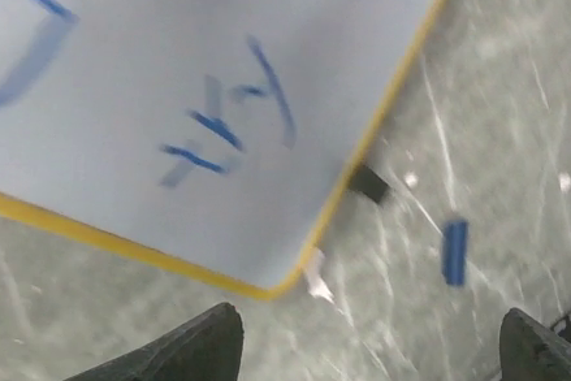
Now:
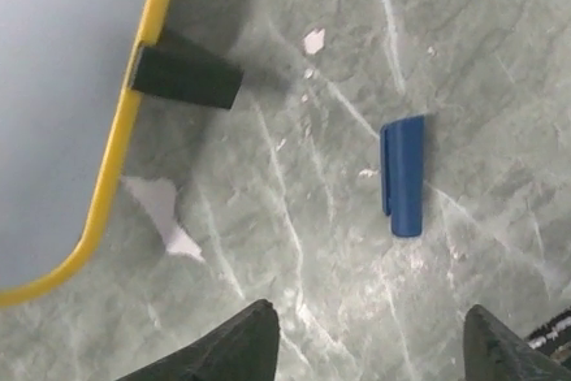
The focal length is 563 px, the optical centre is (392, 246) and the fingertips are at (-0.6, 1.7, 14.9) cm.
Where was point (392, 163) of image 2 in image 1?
[450, 245]
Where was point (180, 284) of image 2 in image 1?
[314, 316]
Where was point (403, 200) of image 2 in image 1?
[456, 265]
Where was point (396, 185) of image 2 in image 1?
[452, 256]
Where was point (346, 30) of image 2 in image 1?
[428, 176]
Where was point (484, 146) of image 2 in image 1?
[493, 240]
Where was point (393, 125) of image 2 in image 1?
[453, 225]
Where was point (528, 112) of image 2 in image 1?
[514, 223]
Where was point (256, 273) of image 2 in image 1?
[364, 311]
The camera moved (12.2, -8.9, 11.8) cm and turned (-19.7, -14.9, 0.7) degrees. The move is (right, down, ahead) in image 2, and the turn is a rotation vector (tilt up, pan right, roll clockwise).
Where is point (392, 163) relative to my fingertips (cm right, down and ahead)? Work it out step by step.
In image 1: (450, 245)
Lens distortion: small
Corrected for the turn = (450, 245) rotated by (19.7, 14.9, -0.7) degrees = (615, 33)
Disparity in x = 615 - 392 = 223 px
Pixels from centre = 615 - 392 = 223 px
Depth = (focal length * move right - pixels from centre * move ahead) / disparity = (563 * 12.2 - 223 * 11.8) / 223 = (6868.6 - 2631.4) / 223 = 4237.2 / 223 = 19.0 cm
Right of the camera = (x - centre x) * depth / focal length = (392 - 392) * 19.0 / 563 = 0.0 cm
Down from the camera = (y - centre y) * depth / focal length = (163 - 246) * 19.0 / 563 = -2.8 cm
Offset = (right, down, depth) - fingertips = (0.0, -2.8, 19.0) - (-0.6, 1.7, 14.9) = (0.6, -4.5, 4.1) cm
Between the fingers? no
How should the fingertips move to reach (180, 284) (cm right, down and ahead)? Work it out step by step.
In image 1: (314, 316)
Lens distortion: small
Corrected for the turn = (314, 316) rotated by (19.7, 14.9, -0.7) degrees = (462, 119)
Disparity in x = 462 - 180 = 282 px
Pixels from centre = 462 - 392 = 70 px
Depth = (focal length * move right - pixels from centre * move ahead) / disparity = (563 * 12.2 - 70 * 11.8) / 282 = (6868.6 - 826) / 282 = 6042.6 / 282 = 21.4 cm
Right of the camera = (x - centre x) * depth / focal length = (180 - 392) * 21.4 / 563 = -8.1 cm
Down from the camera = (y - centre y) * depth / focal length = (284 - 246) * 21.4 / 563 = 1.4 cm
Offset = (right, down, depth) - fingertips = (-8.1, 1.4, 21.4) - (-0.6, 1.7, 14.9) = (-7.5, -0.3, 6.5) cm
Between the fingers? no
